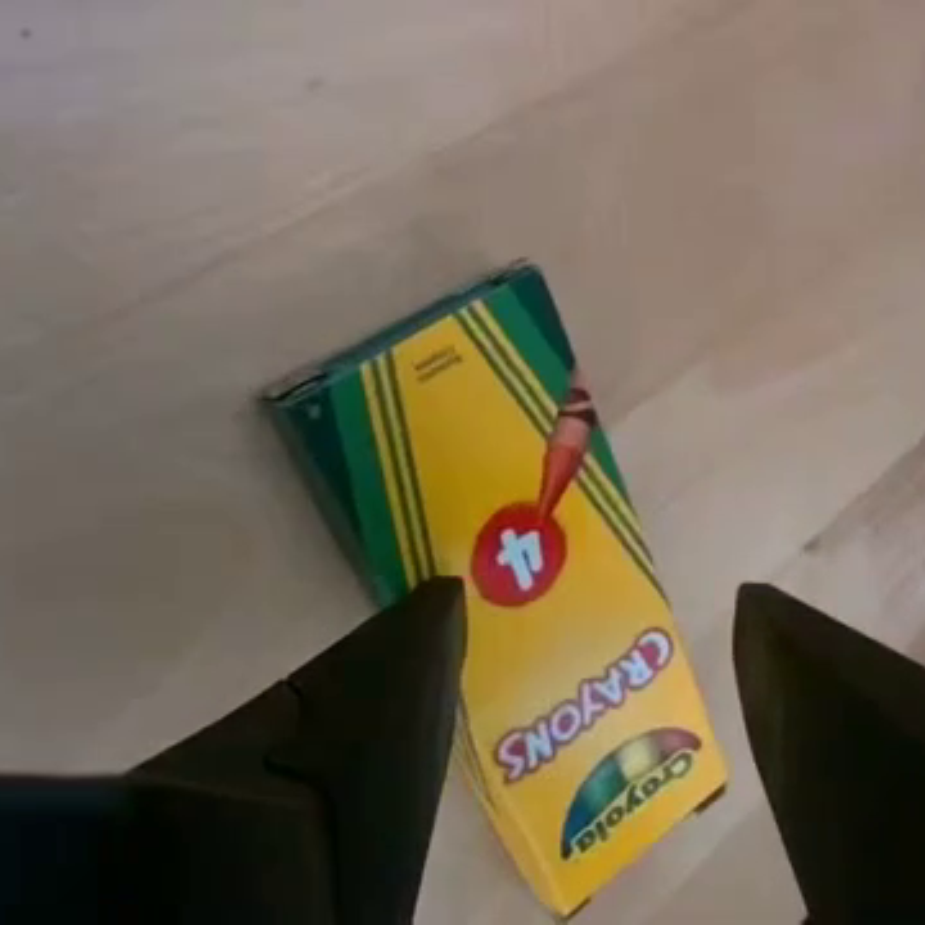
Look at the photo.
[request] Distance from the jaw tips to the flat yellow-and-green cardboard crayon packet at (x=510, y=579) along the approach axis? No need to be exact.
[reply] Around 1 centimeter
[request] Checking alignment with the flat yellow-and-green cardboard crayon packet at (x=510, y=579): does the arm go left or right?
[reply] Left
